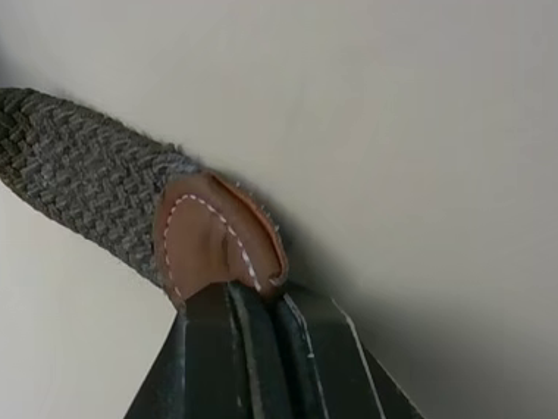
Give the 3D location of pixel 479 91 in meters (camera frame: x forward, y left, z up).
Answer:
(0.072, -0.024, 0.014)

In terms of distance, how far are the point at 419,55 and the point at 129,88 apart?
0.07 m

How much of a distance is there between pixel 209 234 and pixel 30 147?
0.197ft

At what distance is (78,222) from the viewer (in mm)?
128

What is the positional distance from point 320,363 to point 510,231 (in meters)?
0.03

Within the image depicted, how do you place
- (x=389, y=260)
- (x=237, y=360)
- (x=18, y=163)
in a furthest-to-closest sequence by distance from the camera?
(x=18, y=163)
(x=389, y=260)
(x=237, y=360)

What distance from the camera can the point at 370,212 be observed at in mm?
87

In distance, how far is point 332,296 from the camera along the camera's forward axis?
0.10 m

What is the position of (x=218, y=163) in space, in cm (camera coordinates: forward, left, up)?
(10.7, 1.2, 0.8)

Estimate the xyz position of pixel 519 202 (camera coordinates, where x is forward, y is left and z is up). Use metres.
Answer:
(0.073, -0.029, 0.001)

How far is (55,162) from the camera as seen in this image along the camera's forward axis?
0.421 feet

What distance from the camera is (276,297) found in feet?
0.29

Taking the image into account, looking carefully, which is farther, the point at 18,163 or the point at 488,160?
the point at 18,163

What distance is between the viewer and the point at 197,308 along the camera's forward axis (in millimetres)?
78

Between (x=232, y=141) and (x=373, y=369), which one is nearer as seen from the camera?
(x=373, y=369)

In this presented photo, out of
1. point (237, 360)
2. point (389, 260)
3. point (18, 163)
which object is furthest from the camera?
point (18, 163)

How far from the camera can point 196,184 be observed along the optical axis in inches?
4.01

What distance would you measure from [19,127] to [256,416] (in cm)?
10.0

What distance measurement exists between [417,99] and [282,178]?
0.03 meters

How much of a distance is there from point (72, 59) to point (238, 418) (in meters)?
0.10

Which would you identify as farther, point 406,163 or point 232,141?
point 232,141

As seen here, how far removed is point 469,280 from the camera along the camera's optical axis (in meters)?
0.08

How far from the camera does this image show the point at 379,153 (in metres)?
0.08
